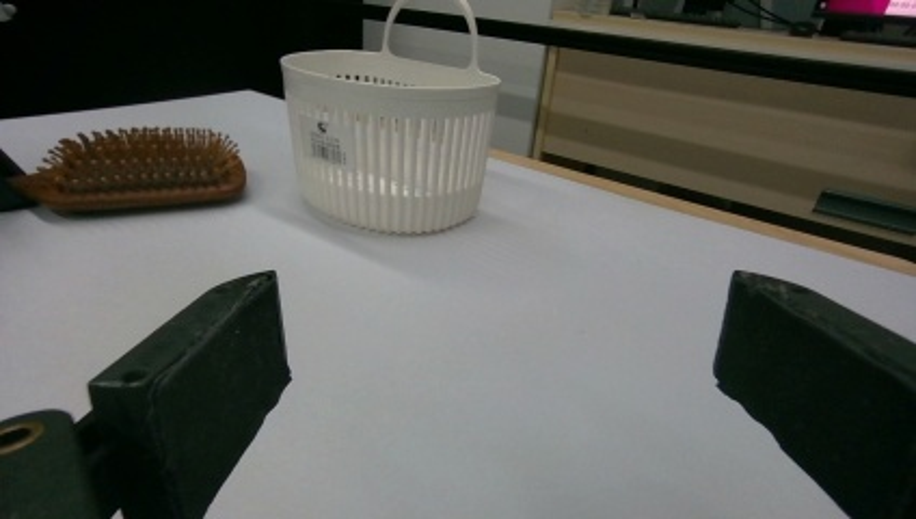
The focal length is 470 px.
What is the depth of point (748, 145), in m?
1.24
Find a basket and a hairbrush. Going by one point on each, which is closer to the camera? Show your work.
Basket: pixel (389, 152), depth ≈ 29.8 cm
Hairbrush: pixel (135, 167), depth ≈ 33.5 cm
Comparison: 29.8 < 33.5
Closer to the camera: basket
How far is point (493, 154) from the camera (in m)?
0.57
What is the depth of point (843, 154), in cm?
114.1
